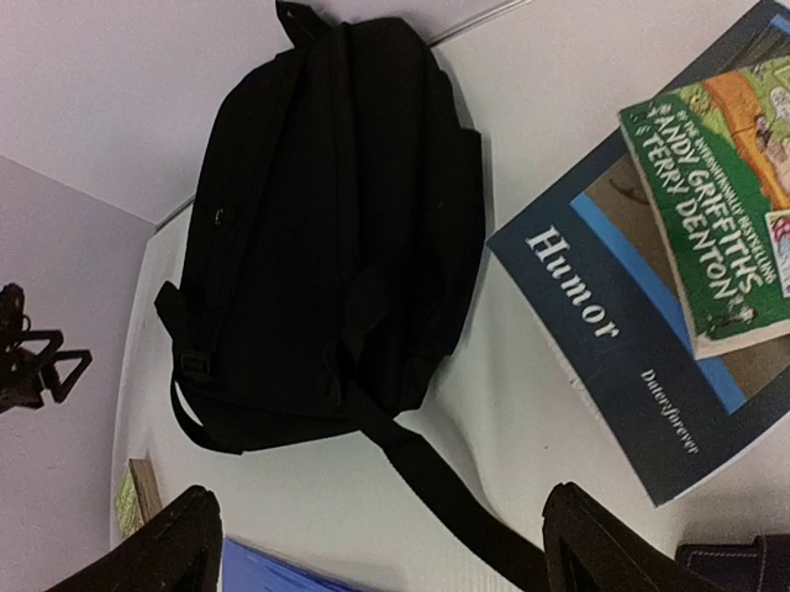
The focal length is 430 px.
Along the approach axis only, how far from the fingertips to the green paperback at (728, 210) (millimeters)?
82mm
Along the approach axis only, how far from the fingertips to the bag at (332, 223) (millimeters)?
251mm
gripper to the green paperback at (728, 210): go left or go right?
right
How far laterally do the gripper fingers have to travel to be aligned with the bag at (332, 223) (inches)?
left 1.7in
